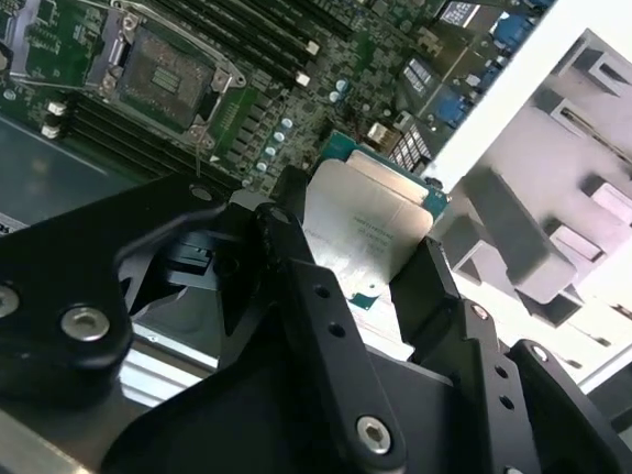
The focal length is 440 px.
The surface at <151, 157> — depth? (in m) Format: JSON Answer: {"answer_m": 0.36}
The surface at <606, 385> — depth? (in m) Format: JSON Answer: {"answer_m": 1.55}
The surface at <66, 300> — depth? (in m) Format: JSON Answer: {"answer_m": 0.06}
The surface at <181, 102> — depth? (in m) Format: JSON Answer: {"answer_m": 0.33}
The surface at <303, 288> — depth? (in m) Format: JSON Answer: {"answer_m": 0.08}
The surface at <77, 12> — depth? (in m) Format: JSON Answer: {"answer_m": 0.31}
